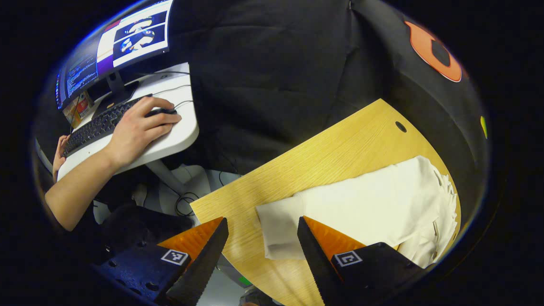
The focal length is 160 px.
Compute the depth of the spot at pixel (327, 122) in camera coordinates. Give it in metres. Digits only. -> 0.816
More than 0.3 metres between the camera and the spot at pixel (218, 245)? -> No
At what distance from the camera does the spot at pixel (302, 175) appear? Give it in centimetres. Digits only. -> 22.5
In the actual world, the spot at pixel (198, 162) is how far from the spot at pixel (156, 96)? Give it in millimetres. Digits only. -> 788
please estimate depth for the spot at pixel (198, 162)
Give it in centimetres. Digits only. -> 102.4
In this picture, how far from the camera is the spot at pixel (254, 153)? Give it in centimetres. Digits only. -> 102.5
